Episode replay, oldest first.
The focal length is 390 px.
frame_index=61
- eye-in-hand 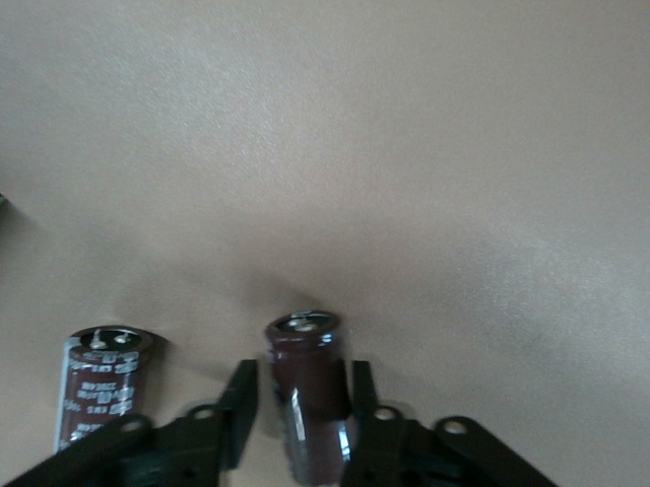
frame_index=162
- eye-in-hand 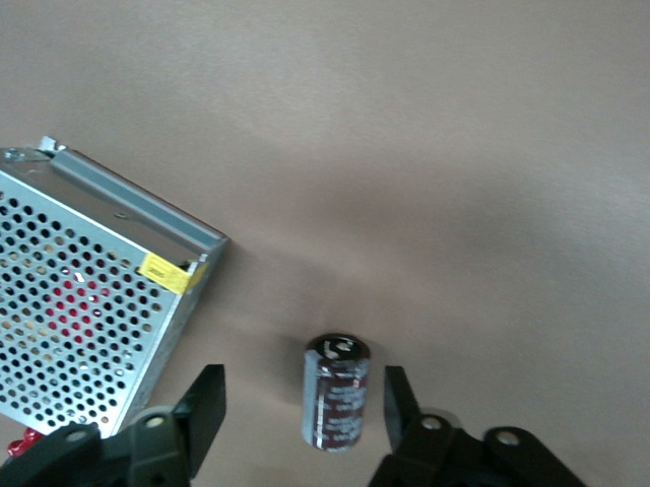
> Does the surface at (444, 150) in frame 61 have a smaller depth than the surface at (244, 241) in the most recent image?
yep
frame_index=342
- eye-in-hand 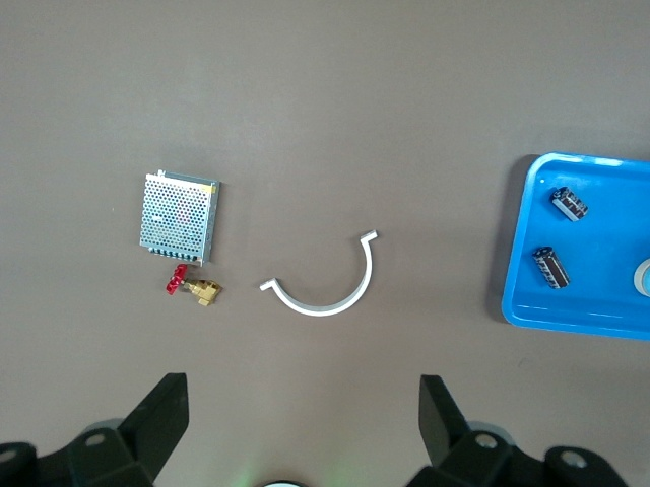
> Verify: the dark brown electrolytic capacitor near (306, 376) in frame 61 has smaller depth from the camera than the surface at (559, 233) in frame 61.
yep
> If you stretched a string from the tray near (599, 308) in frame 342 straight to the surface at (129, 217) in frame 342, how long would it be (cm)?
76.0
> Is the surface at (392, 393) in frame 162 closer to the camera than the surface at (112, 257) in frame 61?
yep
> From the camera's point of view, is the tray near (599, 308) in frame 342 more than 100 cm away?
nope
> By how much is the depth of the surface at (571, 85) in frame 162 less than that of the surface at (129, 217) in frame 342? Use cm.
46.4
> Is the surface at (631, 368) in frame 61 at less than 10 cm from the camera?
nope
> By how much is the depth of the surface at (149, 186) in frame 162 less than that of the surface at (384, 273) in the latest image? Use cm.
44.2
